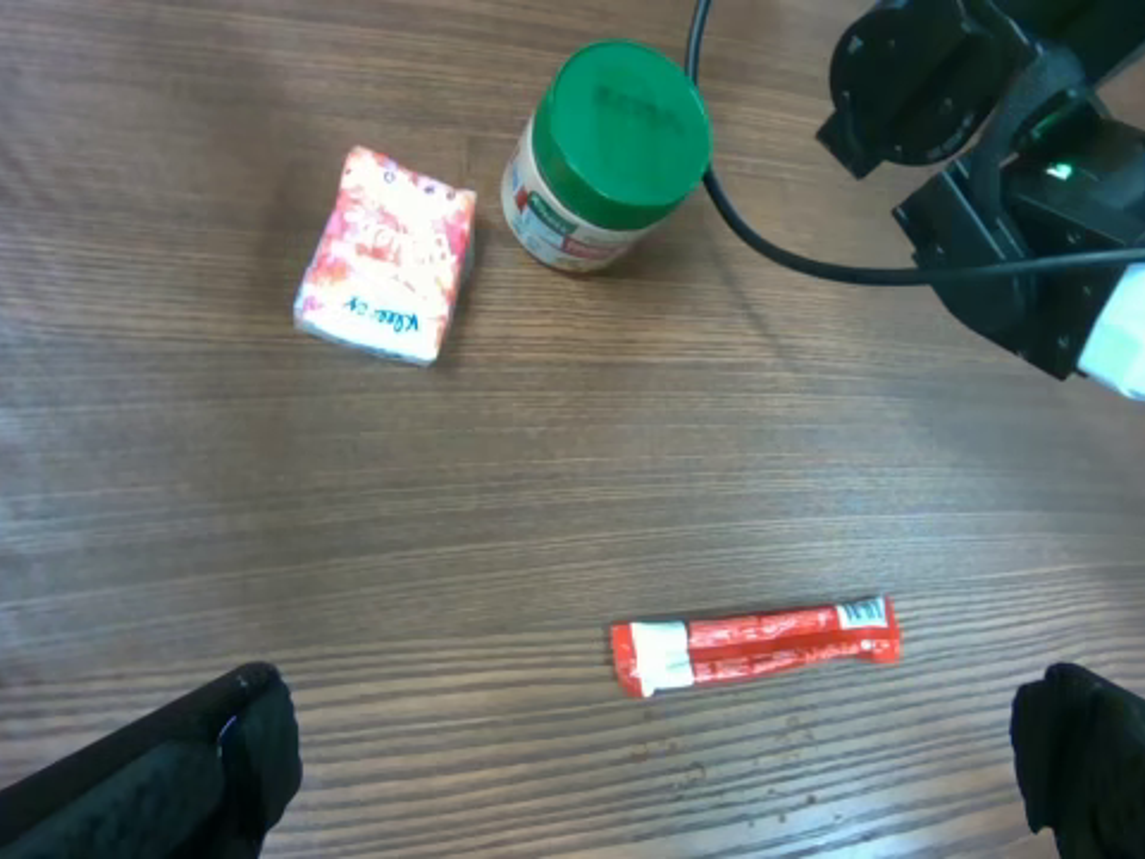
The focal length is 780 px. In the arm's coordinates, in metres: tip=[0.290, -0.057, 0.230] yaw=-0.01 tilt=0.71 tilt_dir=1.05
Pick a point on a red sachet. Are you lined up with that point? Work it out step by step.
Red sachet: pixel (673, 654)
Going straight down, the gripper lands at: (434, 590)
Error right in the image ≈ 0.104 m
Error up in the image ≈ -0.029 m
Image right, in the arm's axes = (cos(yaw), sin(yaw)) = (cos(-0.01), sin(-0.01)) = (1.000, -0.010)
Image up, in the arm's axes = (-sin(yaw), cos(yaw)) = (0.010, 1.000)
Move = error right * image right + error up * image up = 0.104 * (1.000, -0.010) + (-0.029) * (0.010, 1.000) = (0.104, -0.030) m
New position = tip + move = (0.290, -0.057) + (0.104, -0.030) = (0.394, -0.087) m
Length of the move = sqrt(0.104^2 + (-0.030)^2) = 0.108 m
Lined up (within 0.02 m)? 0.108 >= 0.02, so no
